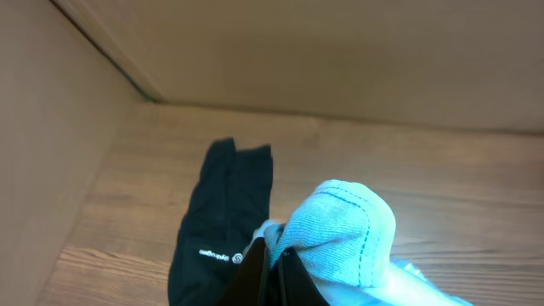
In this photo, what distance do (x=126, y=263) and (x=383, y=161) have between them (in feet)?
1.88

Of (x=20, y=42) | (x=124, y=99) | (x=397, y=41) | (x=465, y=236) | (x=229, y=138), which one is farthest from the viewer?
(x=124, y=99)

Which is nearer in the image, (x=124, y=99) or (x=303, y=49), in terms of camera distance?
(x=303, y=49)

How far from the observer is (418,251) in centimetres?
51.0

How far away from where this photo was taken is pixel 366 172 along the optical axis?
0.59m

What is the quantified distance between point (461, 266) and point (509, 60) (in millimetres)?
353

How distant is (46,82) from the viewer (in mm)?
494

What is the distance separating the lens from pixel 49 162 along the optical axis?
521 mm

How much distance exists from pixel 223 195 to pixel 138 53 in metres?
0.33

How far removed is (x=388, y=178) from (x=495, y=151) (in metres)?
0.24

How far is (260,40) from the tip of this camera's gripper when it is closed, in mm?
431

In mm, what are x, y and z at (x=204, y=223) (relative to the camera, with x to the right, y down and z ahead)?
(-135, 136, 542)

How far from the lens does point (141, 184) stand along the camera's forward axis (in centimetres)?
62.8

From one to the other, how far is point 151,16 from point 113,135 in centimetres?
35.6

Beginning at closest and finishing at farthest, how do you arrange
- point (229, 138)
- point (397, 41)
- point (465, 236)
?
point (397, 41) → point (465, 236) → point (229, 138)

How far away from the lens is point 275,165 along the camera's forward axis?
0.62 metres

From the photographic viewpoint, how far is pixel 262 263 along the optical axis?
7.3 centimetres

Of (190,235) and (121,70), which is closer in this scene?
(190,235)

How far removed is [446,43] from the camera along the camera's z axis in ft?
1.33

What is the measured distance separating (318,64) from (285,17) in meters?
0.11

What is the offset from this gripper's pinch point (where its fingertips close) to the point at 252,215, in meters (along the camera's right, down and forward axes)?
(-0.042, 0.090, 0.460)

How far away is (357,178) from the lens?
588 millimetres

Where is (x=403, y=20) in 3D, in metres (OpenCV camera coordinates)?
(0.181, -0.185, 0.381)

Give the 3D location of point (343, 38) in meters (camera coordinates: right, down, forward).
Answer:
(0.110, -0.179, 0.428)

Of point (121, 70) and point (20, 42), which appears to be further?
point (121, 70)

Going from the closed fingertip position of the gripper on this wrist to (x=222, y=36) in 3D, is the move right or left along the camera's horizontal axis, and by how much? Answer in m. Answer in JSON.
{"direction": "left", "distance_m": 0.086}

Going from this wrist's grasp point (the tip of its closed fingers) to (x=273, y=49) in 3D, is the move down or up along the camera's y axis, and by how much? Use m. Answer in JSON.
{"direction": "up", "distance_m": 0.215}
